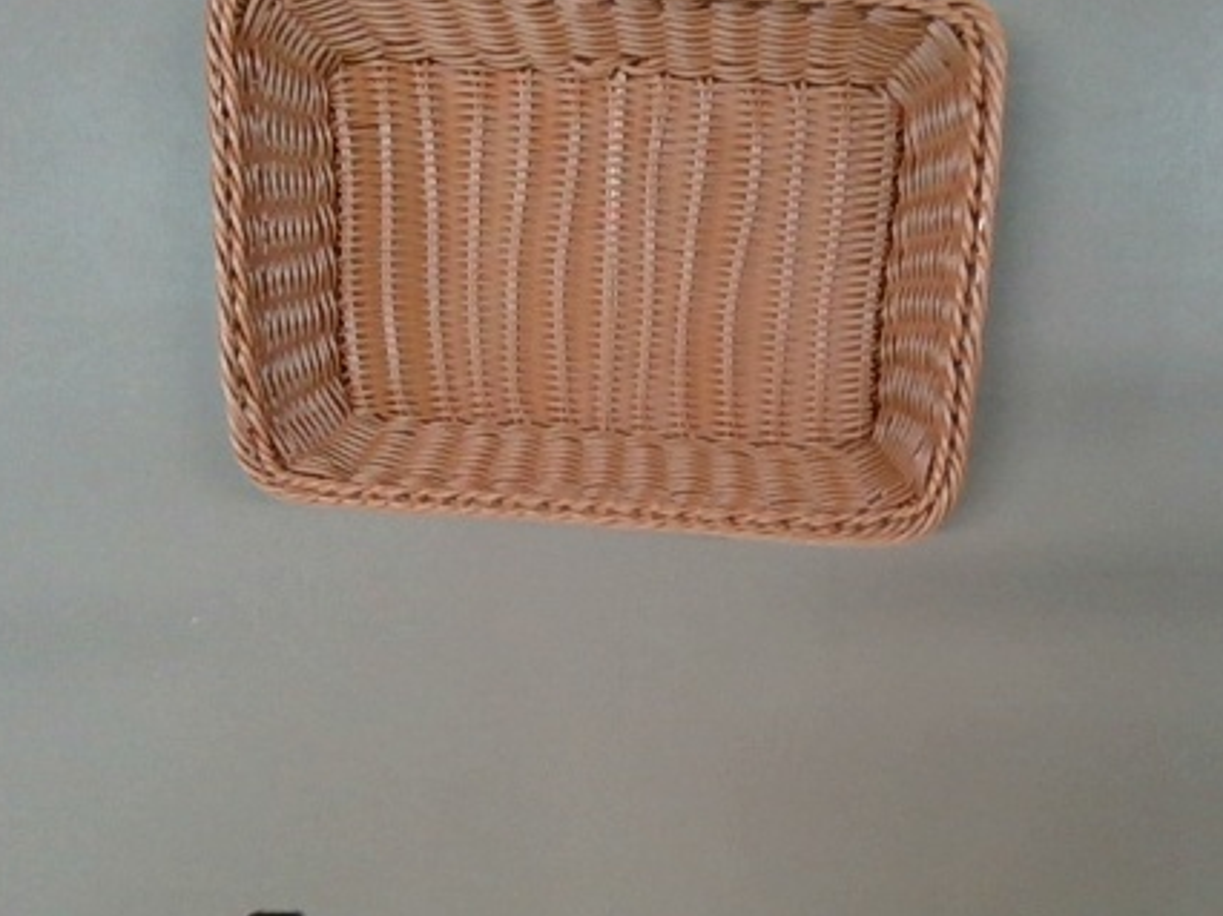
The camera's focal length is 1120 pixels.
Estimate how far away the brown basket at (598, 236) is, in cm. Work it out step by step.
Physical size ~ 34.5 cm
Edges: (216, 213), (987, 265)
Apparent size = sqrt((987 - 216)**2 + (265 - 213)**2) = 773 px
Distance = focal length * physical size / apparent size = 1120 * 34.5 / 773 = 50.0 cm
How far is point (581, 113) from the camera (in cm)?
53.4
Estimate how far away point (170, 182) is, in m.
0.55
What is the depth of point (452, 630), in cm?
60.6
